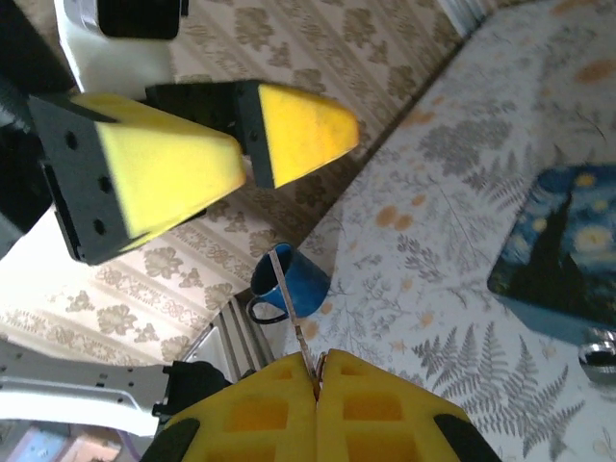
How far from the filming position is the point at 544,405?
0.293m

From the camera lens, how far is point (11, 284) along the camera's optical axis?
614 mm

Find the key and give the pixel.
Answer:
(289, 298)

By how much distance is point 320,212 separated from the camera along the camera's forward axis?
0.782 m

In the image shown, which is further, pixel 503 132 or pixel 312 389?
pixel 503 132

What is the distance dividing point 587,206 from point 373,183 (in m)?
0.381

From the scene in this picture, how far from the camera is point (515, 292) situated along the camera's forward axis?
0.282 meters

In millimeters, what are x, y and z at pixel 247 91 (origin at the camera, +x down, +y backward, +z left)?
(-76, -206, 35)

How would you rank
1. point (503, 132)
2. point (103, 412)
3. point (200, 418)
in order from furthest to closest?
1. point (503, 132)
2. point (103, 412)
3. point (200, 418)

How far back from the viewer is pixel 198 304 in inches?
29.49

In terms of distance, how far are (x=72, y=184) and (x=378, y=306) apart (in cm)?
40.4

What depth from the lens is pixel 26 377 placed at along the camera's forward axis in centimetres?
36.7

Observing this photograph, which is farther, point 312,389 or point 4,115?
point 4,115

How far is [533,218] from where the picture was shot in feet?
1.003

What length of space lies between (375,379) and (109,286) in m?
0.710

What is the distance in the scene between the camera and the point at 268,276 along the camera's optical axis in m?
0.567

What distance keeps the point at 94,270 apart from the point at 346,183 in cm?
49.9

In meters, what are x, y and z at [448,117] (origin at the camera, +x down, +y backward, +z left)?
(-0.180, -0.598, -0.219)
